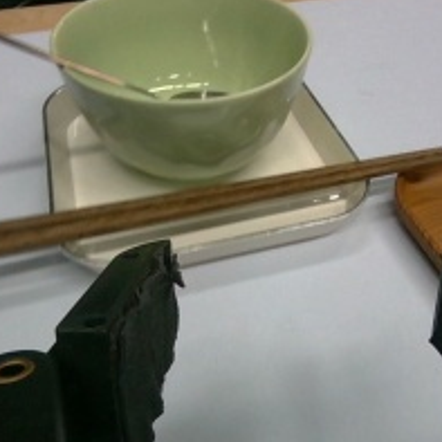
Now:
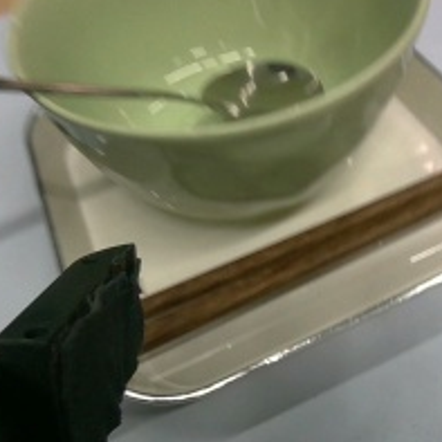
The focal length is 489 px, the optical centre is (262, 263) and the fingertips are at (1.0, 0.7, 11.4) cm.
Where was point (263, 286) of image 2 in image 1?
[177, 210]
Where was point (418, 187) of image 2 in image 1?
[290, 175]
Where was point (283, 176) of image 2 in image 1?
[207, 145]
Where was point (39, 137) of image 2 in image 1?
[52, 109]
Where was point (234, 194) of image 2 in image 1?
[174, 155]
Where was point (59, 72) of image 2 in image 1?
[81, 59]
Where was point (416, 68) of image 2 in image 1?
[305, 96]
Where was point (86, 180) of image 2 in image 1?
[77, 144]
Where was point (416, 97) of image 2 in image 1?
[304, 118]
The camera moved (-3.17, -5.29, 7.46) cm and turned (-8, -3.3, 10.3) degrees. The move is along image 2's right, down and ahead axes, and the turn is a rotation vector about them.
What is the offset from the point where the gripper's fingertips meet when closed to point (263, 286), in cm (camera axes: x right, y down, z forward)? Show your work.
Match in image 1: (177, 210)
Lens distortion: small
Corrected for the turn = (177, 210) rotated by (8, 3.3, -10.3) degrees = (190, 155)
Shift in y = 155 - 286 = -131 px
Pixels from centre = 155 - 263 = -108 px
Depth = (focal length * move down - pixels from centre * move ahead) / shift = (489 * (-5.29) - (-108) * 7.46) / (-131) = (-2586.81 - (-805.68)) / (-131) = -1781.13 / (-131) = 13.6 cm
Right of the camera = (x - centre x) * depth / focal length = (263 - 262) * 13.6 / 489 = 0.0 cm
Down from the camera = (y - centre y) * depth / focal length = (286 - 263) * 13.6 / 489 = 0.6 cm
From the fingertips = (right, down, depth) - fingertips = (0.0, 0.6, 13.6) - (1.0, 0.7, 11.4) = (-1.0, -0.1, 2.2) cm
Between the fingers? no
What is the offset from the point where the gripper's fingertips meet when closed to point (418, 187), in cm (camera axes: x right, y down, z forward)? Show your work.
Match in image 1: (290, 175)
Lens distortion: small
Corrected for the turn = (290, 175) rotated by (8, 3.3, -10.3) degrees = (297, 96)
Shift in x = 297 - 418 = -121 px
Pixels from centre = 297 - 262 = 35 px
Depth = (focal length * move right - pixels from centre * move ahead) / shift = (489 * (-3.17) - 35 * 7.46) / (-121) = (-1550.13 - 261.1) / (-121) = -1811.23 / (-121) = 15.0 cm
Right of the camera = (x - centre x) * depth / focal length = (418 - 262) * 15.0 / 489 = 4.8 cm
Down from the camera = (y - centre y) * depth / focal length = (187 - 263) * 15.0 / 489 = -2.3 cm
From the fingertips = (right, down, depth) - fingertips = (4.8, -2.3, 15.0) - (1.0, 0.7, 11.4) = (3.8, -3.0, 3.6) cm
Between the fingers? no
